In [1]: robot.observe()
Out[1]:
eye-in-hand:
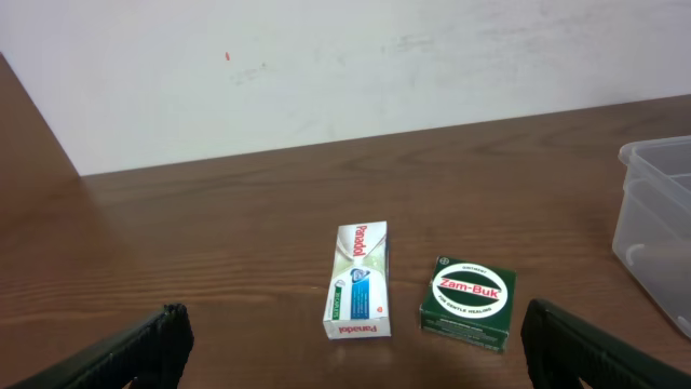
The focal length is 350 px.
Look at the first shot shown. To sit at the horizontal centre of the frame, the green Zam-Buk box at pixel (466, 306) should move left.
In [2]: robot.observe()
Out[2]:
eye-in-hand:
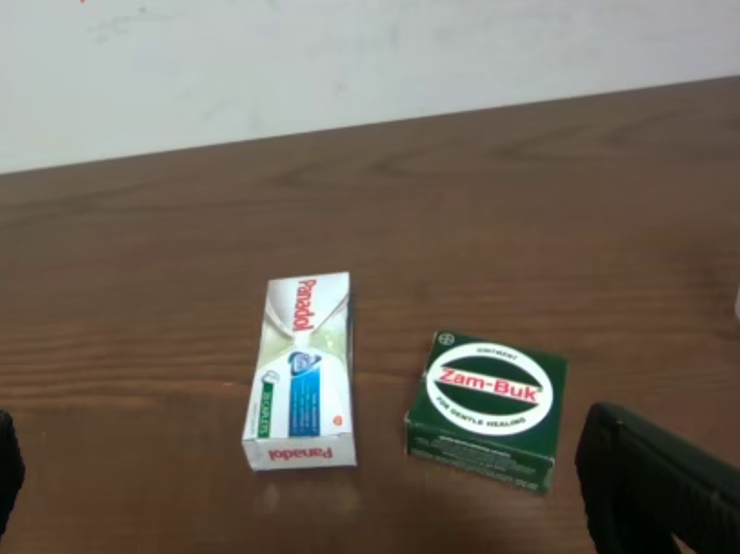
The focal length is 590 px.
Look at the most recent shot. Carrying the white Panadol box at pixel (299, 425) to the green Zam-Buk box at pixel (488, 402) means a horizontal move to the right in the frame.
